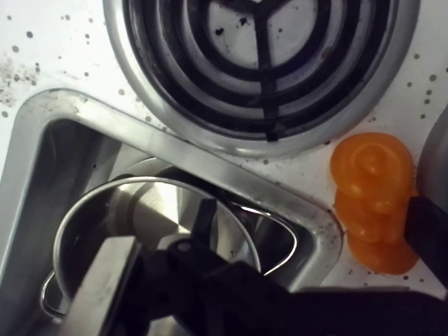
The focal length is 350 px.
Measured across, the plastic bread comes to 34 millimetres.
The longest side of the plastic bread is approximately 70 millimetres.
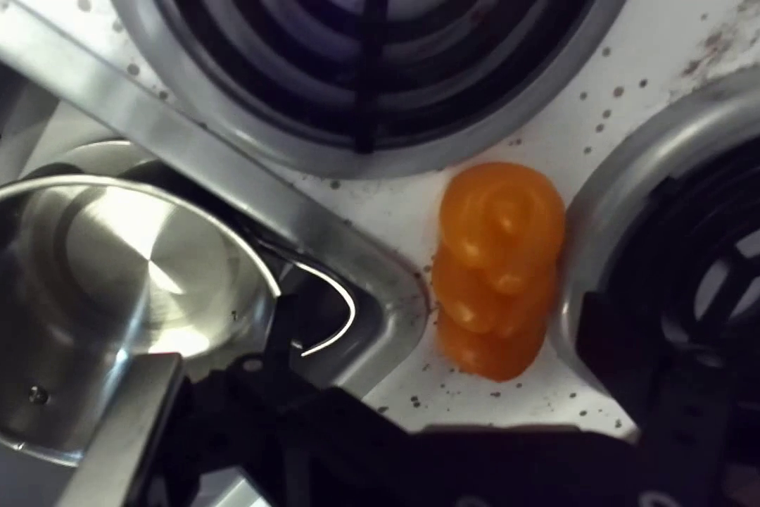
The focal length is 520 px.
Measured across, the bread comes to 37 millimetres.
